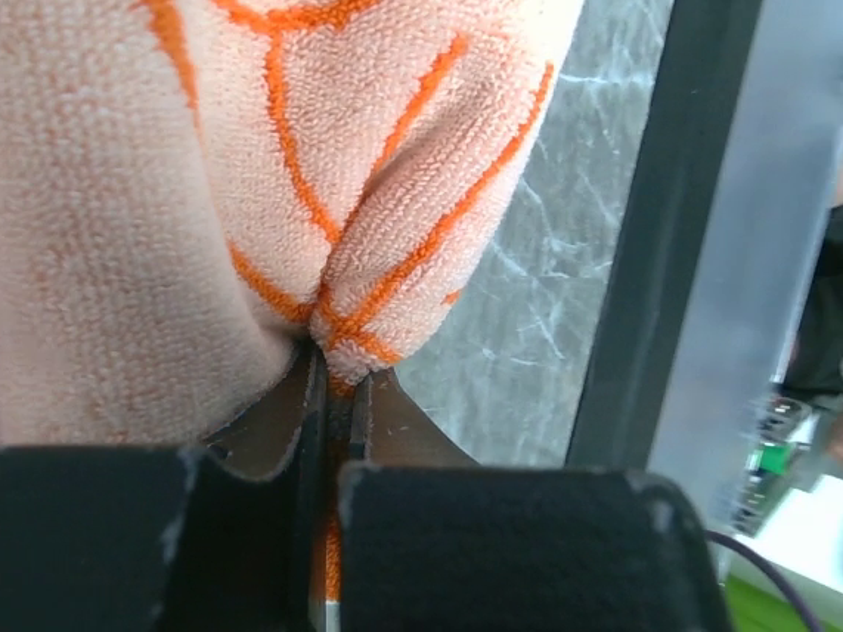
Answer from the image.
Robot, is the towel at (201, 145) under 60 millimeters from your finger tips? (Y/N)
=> N
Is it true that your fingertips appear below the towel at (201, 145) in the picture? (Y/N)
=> Y
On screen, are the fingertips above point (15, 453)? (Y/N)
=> Y
